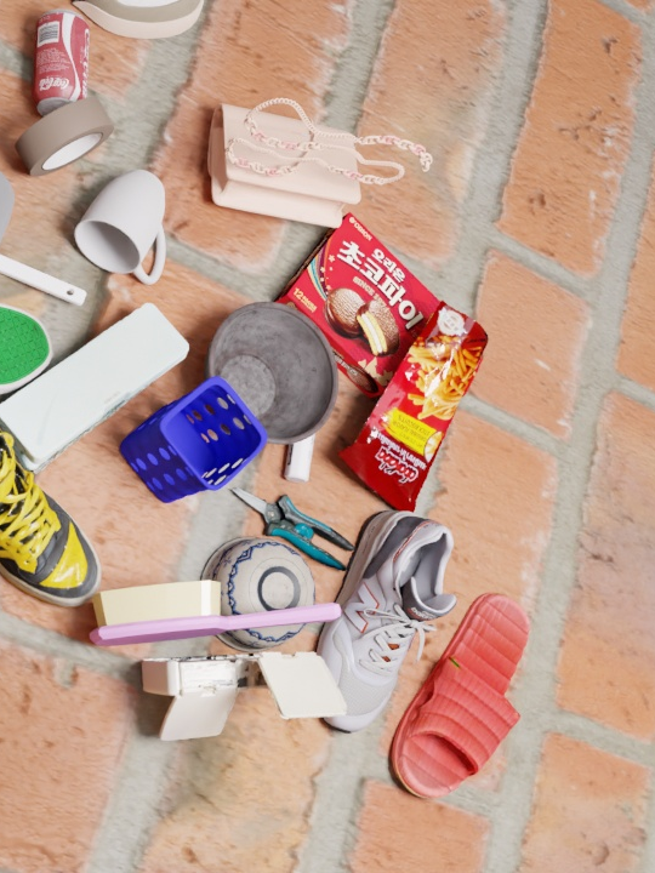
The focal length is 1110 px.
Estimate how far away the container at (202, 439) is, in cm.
105.9
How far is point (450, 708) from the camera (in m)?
1.144
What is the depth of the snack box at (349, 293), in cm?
121.5
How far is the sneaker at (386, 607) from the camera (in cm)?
111.0
